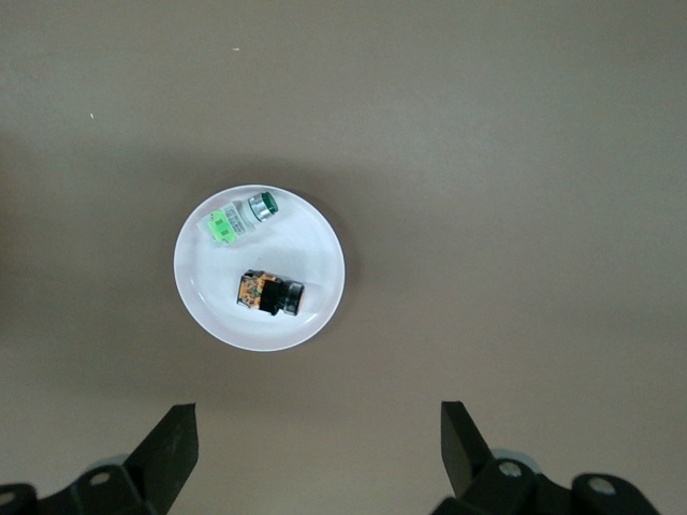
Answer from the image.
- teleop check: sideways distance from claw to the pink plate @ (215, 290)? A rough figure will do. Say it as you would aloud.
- Five inches left
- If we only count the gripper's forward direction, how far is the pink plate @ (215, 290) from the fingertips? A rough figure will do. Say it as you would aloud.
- Twelve inches
